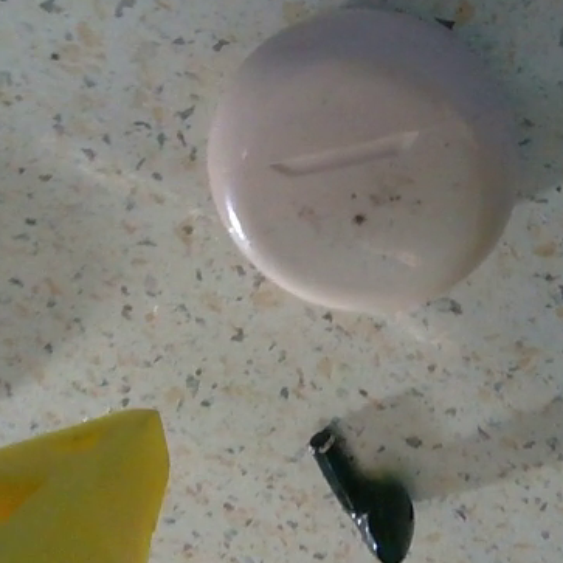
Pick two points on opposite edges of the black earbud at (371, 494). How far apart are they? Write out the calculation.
Physical size ≈ 3.2 cm
Edge pixels: (328, 425), (407, 551)
Size in the image = sqrt((407 - 328)^2 + (551 - 425)^2) = 149 px
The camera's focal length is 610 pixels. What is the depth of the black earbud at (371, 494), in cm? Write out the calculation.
Depth = focal length * physical size / size in the image = 610 * 3.2 / 149 = 13.1 cm
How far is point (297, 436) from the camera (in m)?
0.14
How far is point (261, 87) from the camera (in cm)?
8.9
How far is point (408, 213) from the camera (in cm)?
9.1
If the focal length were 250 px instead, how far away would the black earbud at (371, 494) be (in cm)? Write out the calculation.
Depth = focal length * physical size / size in the image = 250 * 3.2 / 149 = 5.4 cm
